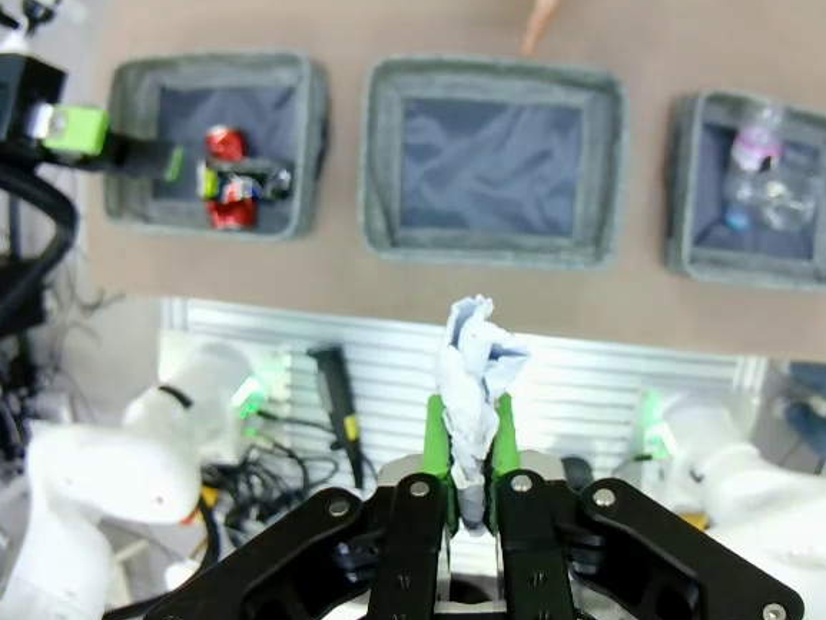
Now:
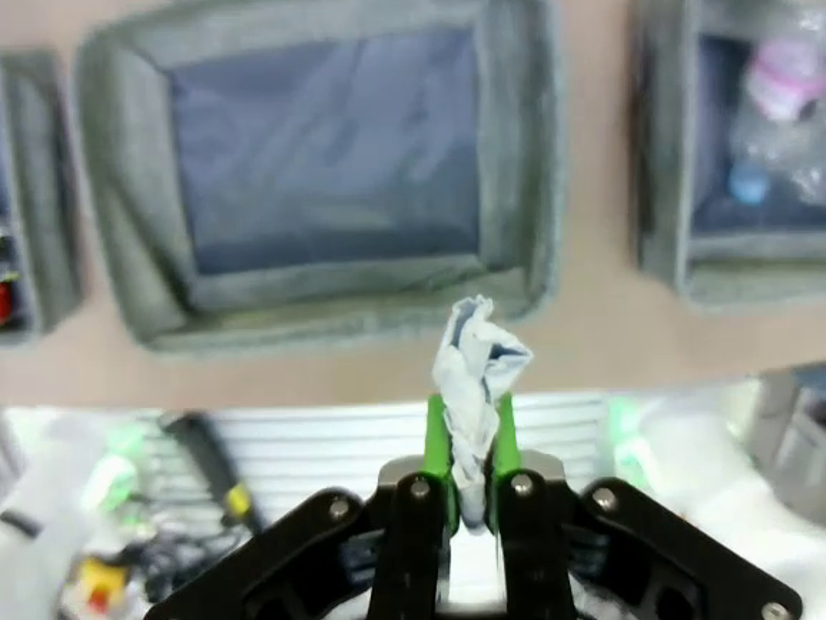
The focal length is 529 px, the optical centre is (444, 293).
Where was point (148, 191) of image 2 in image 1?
[382, 166]
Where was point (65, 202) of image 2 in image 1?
[318, 163]
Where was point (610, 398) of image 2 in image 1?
[644, 389]
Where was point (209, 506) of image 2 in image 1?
[325, 428]
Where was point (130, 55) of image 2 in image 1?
[385, 85]
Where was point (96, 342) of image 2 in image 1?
[307, 261]
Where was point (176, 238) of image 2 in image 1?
[393, 199]
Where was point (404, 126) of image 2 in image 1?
[537, 158]
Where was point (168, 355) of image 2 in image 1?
[386, 254]
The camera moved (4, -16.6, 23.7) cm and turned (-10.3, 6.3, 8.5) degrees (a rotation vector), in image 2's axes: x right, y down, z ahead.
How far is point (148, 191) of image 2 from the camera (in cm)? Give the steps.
In image 1: (382, 166)
Lens distortion: too large to triangulate
Estimated depth: about 32.5 cm
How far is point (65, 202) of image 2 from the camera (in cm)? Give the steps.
In image 1: (318, 163)
Lens distortion: too large to triangulate
Estimated depth: about 32.3 cm
